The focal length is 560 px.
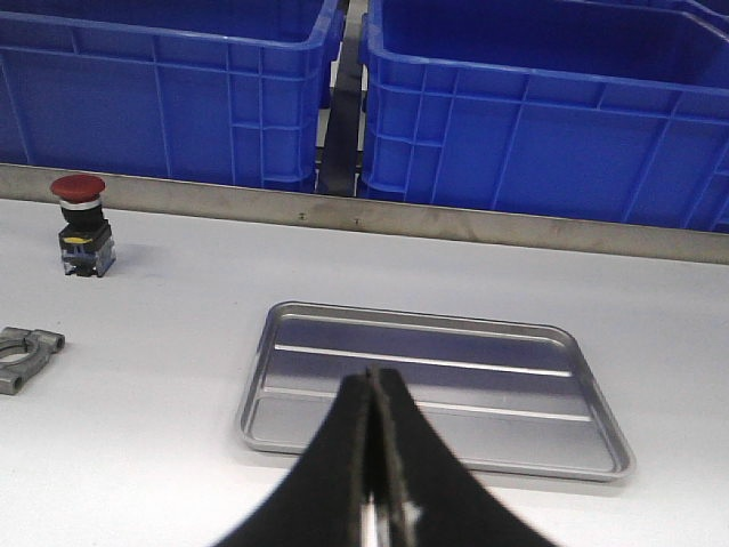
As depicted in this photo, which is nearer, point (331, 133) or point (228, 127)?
point (228, 127)

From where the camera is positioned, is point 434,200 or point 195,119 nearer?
point 195,119

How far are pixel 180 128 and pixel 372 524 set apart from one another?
1.667ft

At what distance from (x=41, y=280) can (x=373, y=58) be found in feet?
1.10

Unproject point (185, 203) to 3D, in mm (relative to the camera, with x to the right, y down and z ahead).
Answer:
(-183, -71, 574)

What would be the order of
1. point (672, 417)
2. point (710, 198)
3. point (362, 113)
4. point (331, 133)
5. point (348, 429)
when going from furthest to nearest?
point (362, 113) → point (331, 133) → point (710, 198) → point (672, 417) → point (348, 429)

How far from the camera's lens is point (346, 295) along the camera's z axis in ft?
1.57

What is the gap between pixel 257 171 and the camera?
1.847 ft

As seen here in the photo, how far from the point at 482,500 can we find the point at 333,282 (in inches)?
16.76

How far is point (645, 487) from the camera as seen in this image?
33.7 cm

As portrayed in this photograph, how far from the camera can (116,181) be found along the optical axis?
1.844 ft

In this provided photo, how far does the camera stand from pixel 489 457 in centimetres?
34.2

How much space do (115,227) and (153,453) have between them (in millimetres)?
291

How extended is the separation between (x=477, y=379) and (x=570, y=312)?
0.461 feet

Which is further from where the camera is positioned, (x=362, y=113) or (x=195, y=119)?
(x=362, y=113)

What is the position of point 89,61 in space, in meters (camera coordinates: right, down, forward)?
(-0.244, -0.189, 0.498)

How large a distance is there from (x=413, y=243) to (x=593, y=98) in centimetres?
21.1

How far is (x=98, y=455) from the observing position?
31.4 centimetres

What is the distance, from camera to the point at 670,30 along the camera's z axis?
0.75 m

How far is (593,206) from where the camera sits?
576 mm

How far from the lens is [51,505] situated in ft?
0.94

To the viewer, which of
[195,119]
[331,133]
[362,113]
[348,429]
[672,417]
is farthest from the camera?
[362,113]

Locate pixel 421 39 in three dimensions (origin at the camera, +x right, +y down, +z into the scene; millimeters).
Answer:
(79, -323, 773)
